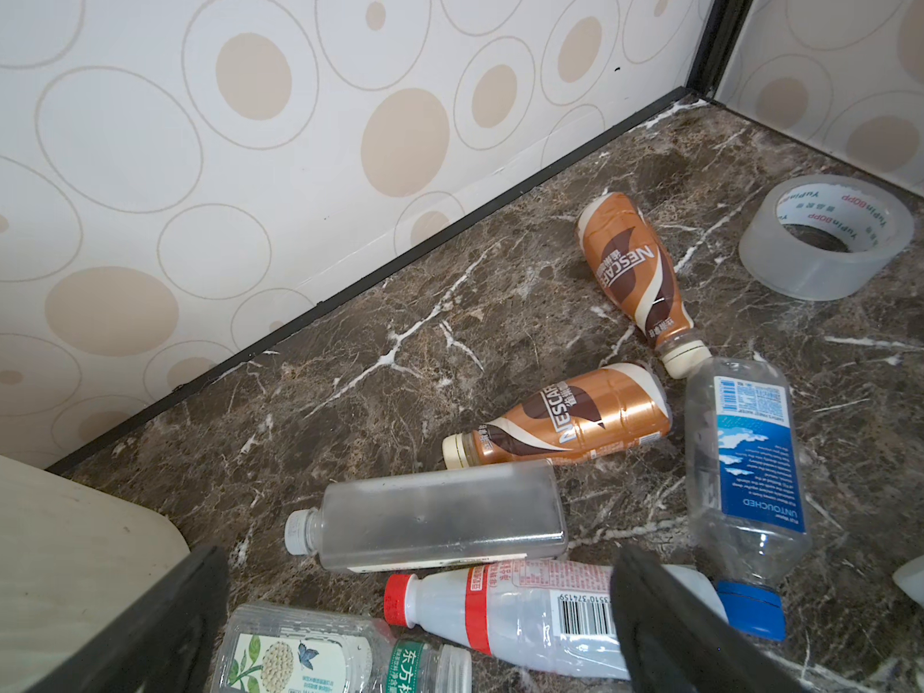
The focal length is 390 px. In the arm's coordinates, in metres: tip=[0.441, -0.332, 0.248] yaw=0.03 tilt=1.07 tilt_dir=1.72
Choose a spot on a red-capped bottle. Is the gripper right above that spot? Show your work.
Red-capped bottle: at (517, 613)
Spot straight below the gripper: (478, 604)
Offset right in the picture ≈ 0.024 m
Offset up in the picture ≈ -0.005 m
Picture right, in the arm's axes = (cos(yaw), sin(yaw)) = (cos(0.03), sin(0.03)) = (1.000, 0.030)
Picture up, in the arm's axes = (-sin(yaw), cos(yaw)) = (-0.030, 1.000)
Move = offset right · picture right + offset up · picture up = 0.024 · (1.000, 0.030) + (-0.005) · (-0.030, 1.000) = (0.024, -0.004) m
Target = tip + move = (0.441, -0.332) + (0.024, -0.004) = (0.465, -0.336) m
Distance to move = √(0.024² + (-0.004)²) = 0.024 m
Lined up (within 0.02 m)? 0.024 ≥ 0.02, so no
